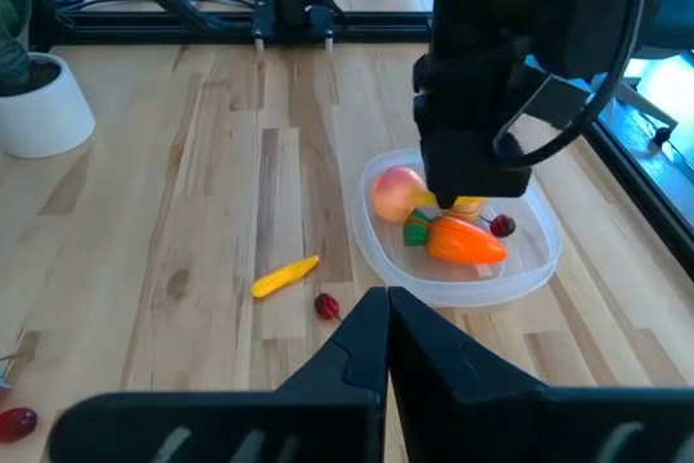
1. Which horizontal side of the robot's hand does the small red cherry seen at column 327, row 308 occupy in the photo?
Left
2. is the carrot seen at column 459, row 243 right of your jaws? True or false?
True
